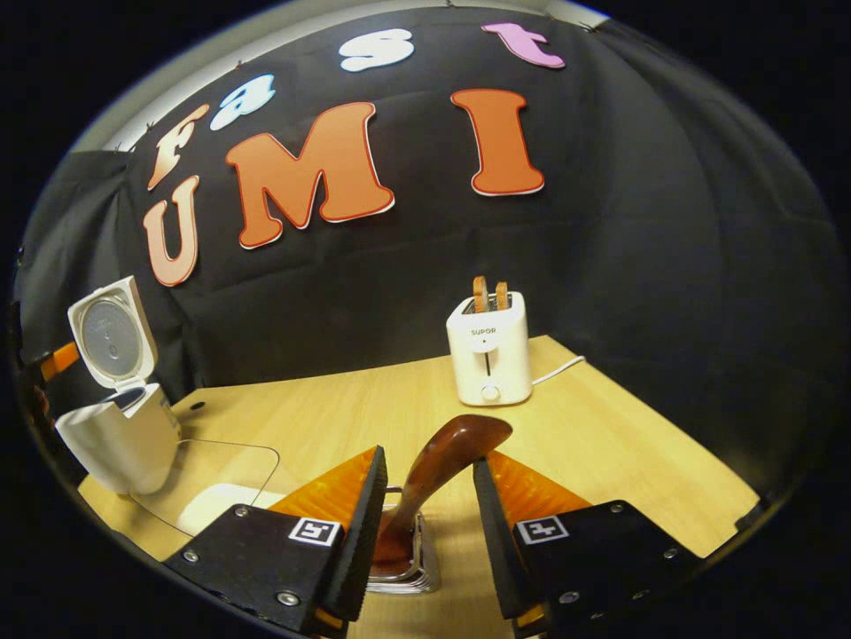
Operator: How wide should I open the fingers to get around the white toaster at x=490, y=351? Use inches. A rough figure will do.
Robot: 5 in
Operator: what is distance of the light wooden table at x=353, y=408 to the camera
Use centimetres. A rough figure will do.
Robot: 50 cm
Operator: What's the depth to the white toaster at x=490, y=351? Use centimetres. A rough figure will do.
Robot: 39 cm
